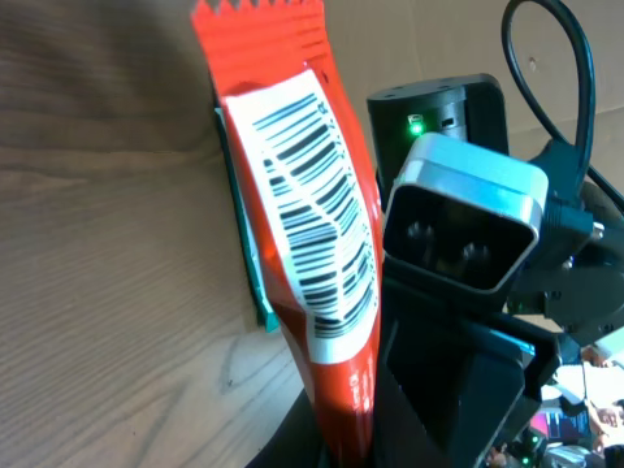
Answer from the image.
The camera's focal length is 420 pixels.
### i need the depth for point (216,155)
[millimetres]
471 millimetres.

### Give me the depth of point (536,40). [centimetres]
69.6 centimetres.

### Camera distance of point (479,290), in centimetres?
14.1 centimetres.

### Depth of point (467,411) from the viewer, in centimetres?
13.0 centimetres.

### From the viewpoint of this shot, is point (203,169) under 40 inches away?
Yes.

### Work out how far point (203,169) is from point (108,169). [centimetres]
11.6 centimetres.

